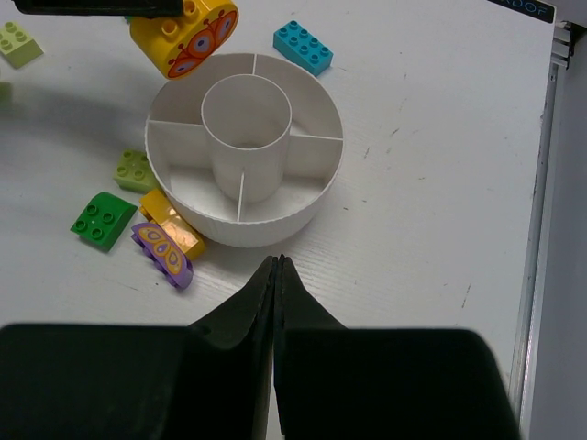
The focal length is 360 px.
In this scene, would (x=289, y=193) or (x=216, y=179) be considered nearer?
(x=216, y=179)

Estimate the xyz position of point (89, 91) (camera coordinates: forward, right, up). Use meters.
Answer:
(0.371, -0.213, 0.140)

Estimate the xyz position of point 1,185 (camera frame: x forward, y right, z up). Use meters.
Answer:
(0.331, -0.272, 0.037)

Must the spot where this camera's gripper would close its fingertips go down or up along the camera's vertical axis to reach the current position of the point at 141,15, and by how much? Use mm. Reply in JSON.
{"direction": "up", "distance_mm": 135}

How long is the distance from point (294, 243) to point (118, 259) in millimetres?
160

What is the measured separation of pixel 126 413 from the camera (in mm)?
29

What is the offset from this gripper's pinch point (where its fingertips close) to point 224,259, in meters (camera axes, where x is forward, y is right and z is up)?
(0.181, -0.058, -0.015)

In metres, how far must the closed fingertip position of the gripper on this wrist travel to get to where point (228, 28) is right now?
0.175

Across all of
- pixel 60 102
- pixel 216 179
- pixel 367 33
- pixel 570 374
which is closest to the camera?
pixel 216 179

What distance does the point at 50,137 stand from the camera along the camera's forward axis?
13.82 inches

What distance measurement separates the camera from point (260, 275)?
121mm

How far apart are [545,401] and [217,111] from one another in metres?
0.388

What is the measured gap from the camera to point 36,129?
352 millimetres

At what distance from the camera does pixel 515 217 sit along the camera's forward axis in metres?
0.378

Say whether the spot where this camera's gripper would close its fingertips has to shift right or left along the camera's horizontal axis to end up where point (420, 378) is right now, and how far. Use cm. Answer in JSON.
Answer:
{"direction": "right", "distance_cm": 1.7}

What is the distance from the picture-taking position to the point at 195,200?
0.310m

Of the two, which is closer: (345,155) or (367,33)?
(345,155)

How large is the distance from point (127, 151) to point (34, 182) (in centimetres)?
9.3

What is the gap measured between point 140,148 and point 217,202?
0.112 meters

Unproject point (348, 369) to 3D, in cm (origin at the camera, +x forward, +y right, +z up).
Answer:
(3.1, 0.5, -1.3)

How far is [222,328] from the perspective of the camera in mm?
77

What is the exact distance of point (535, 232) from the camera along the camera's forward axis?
0.384 metres

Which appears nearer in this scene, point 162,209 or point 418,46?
point 162,209

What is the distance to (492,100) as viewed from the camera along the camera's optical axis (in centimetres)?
42.4

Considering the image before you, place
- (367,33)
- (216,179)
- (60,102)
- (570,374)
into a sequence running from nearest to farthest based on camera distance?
(216,179), (570,374), (60,102), (367,33)

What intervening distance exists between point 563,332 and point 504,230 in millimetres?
110

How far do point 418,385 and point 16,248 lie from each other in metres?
0.383
